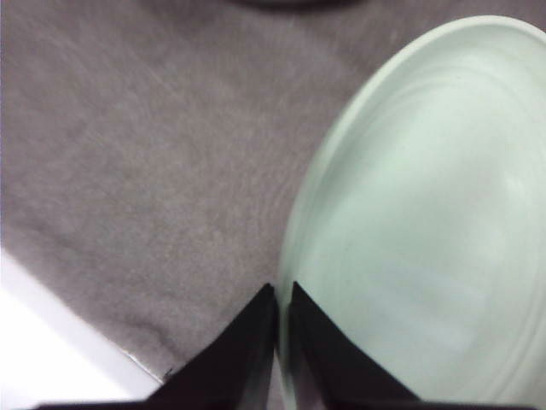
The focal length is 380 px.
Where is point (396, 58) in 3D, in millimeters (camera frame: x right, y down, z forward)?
(35, -44, 118)

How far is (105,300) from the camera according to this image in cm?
24.1

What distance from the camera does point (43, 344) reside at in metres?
0.233

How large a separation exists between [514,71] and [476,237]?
69 millimetres

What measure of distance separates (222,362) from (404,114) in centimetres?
10.9

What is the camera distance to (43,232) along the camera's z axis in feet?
0.785

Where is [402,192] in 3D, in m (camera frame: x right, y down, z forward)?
(0.048, -0.005, 0.154)

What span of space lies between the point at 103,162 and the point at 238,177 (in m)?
0.086

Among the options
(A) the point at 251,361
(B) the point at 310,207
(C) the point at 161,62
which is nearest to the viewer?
(A) the point at 251,361

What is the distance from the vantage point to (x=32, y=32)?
0.823 ft

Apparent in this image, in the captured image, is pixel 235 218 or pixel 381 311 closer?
pixel 381 311

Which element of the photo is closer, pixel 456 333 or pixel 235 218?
pixel 456 333

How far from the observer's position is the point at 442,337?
0.554 feet

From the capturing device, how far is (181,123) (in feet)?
0.848

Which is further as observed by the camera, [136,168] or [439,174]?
[136,168]

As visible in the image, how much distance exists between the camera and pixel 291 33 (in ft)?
0.917

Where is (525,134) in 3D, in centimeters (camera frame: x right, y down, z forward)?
(10.5, -3.0, 16.5)

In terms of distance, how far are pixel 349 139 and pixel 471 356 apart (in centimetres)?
11.9

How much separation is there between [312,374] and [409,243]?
97 millimetres

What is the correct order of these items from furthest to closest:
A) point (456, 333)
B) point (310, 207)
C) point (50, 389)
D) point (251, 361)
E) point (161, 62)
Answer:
point (161, 62)
point (50, 389)
point (456, 333)
point (310, 207)
point (251, 361)

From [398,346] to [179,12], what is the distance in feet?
0.819

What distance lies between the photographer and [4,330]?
9.04 inches

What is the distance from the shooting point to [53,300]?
23.6cm
